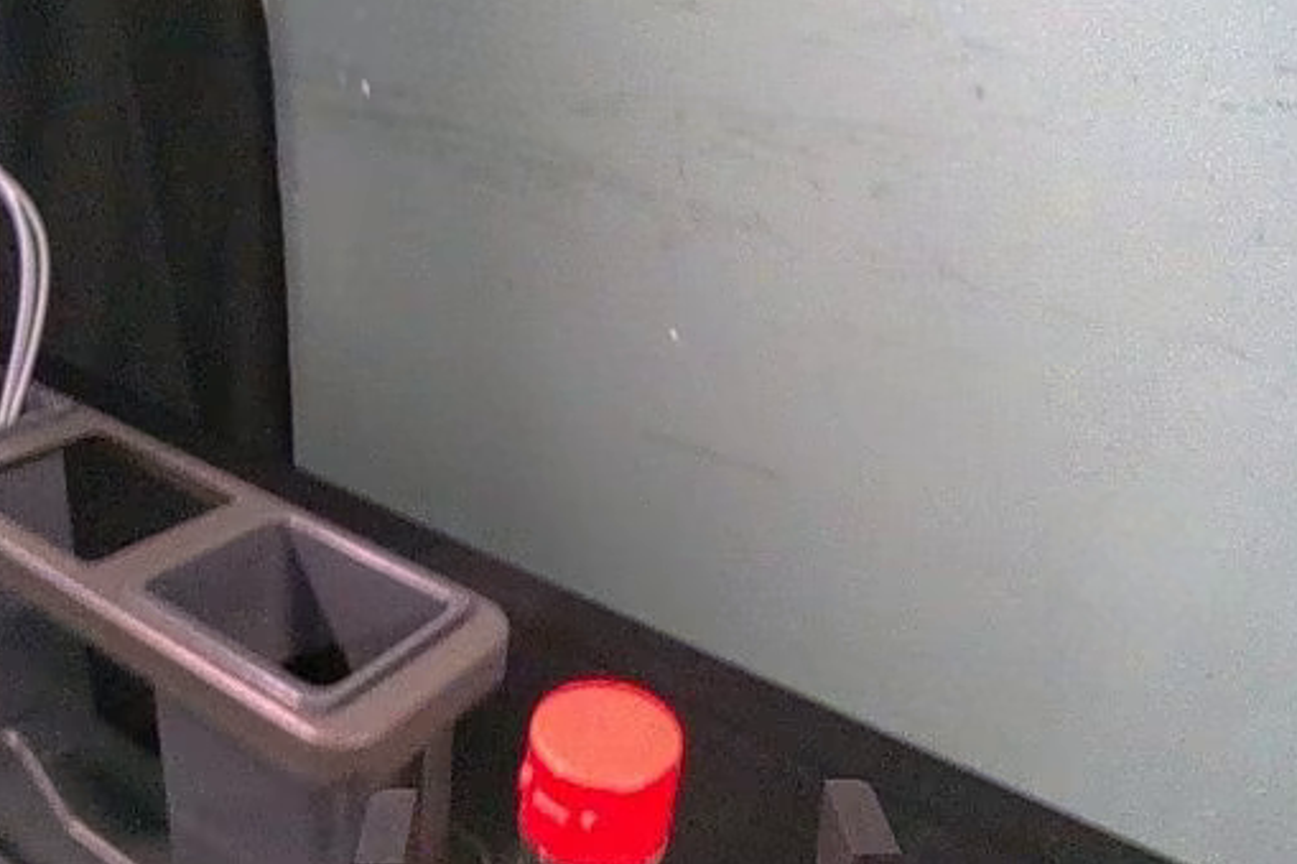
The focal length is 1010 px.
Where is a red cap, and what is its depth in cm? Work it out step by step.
Position in the image: (605, 773)
Opposite edges: (521, 766), (677, 791)
Size in pixels = √((677 − 521)² + (791 − 766)²) = 158 px
Actual size ≈ 2.9 cm
Depth = focal length × actual size ÷ size in pixels = 1010 × 2.9 ÷ 158 = 18.5 cm
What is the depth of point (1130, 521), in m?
0.655
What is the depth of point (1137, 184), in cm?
59.0
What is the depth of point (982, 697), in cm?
75.5
